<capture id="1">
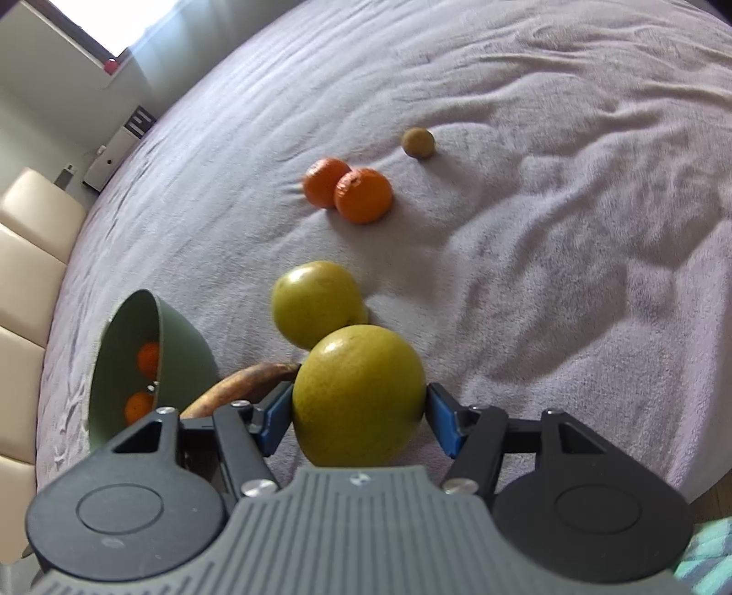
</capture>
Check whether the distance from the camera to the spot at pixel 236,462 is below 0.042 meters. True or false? false
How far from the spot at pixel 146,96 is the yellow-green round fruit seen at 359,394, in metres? 2.443 meters
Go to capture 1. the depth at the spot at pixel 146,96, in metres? 1.569 meters
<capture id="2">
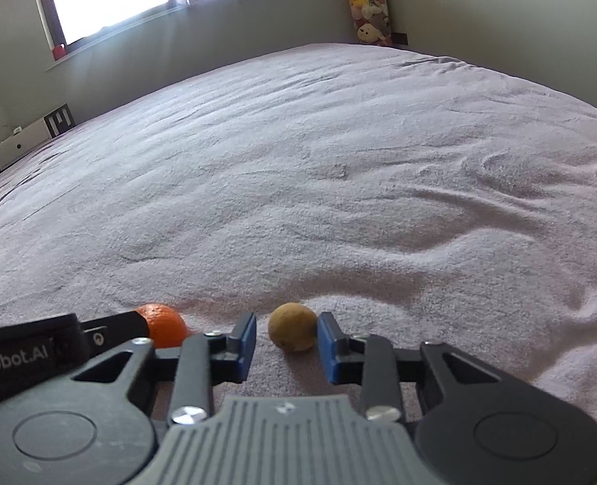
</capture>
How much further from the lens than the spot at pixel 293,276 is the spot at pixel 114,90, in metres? 1.501 meters
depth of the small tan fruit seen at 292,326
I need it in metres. 0.164 meters
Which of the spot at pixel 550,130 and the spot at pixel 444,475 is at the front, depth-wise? the spot at pixel 444,475
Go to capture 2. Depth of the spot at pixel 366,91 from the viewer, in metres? 0.536 meters
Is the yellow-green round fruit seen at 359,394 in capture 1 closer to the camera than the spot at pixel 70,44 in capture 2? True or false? true
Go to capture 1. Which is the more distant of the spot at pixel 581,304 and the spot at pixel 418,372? the spot at pixel 581,304
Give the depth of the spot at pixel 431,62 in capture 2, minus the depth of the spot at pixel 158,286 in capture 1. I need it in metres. 0.255 meters
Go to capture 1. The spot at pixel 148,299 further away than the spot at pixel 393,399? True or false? true
